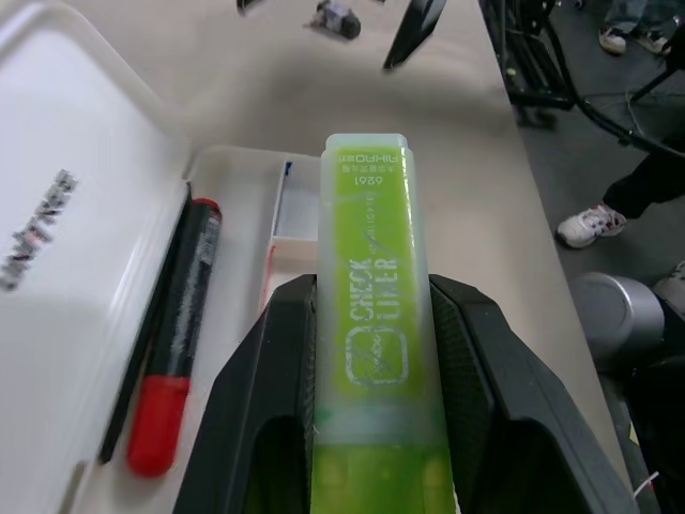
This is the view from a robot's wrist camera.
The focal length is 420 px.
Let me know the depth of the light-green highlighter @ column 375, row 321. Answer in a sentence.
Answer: The scene depth at the light-green highlighter @ column 375, row 321 is 8.3cm.
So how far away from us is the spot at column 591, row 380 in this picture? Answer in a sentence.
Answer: Looking through the camera, the spot at column 591, row 380 is about 19.9cm away.
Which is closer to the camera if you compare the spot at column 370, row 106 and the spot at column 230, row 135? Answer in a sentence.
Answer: Out of the spot at column 370, row 106 and the spot at column 230, row 135, closest to the camera is the spot at column 230, row 135.
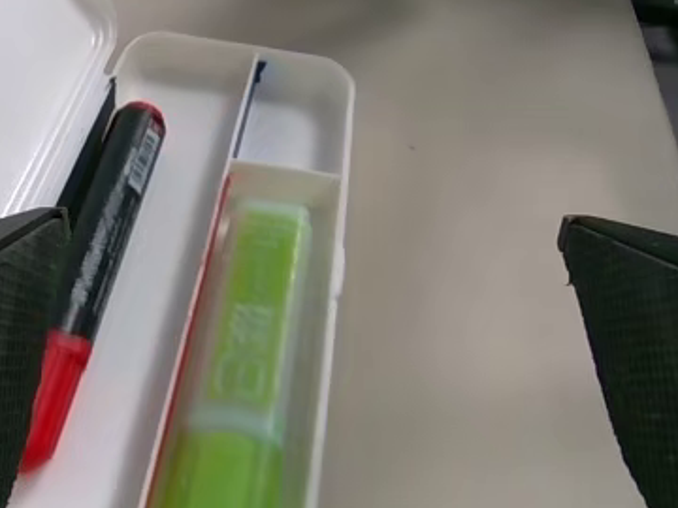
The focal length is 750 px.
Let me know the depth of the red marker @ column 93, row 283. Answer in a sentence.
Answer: The scene depth at the red marker @ column 93, row 283 is 19.3cm.
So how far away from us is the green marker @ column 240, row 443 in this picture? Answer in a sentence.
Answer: Looking through the camera, the green marker @ column 240, row 443 is about 17.0cm away.
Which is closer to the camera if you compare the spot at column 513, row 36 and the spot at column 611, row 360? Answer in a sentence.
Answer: Out of the spot at column 513, row 36 and the spot at column 611, row 360, closest to the camera is the spot at column 611, row 360.
